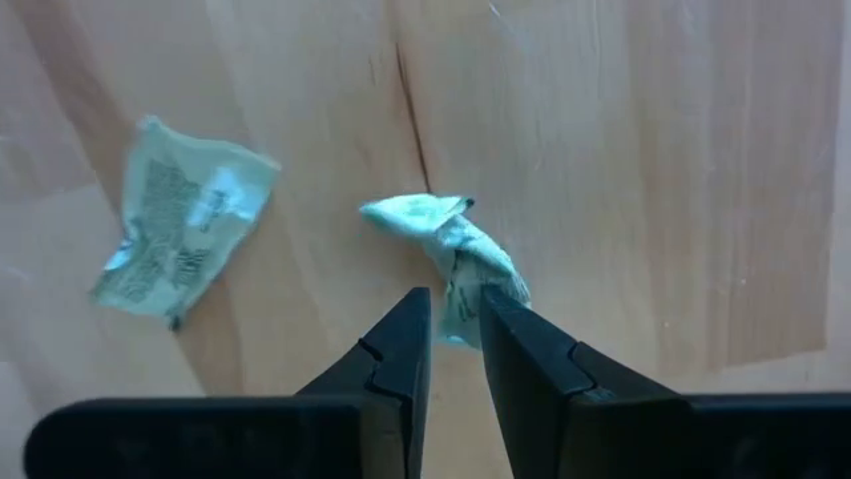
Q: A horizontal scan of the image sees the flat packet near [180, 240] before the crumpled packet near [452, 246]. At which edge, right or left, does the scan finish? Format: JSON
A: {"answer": "right"}
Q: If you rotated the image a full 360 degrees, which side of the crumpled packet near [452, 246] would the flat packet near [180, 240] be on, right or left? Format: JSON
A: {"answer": "left"}
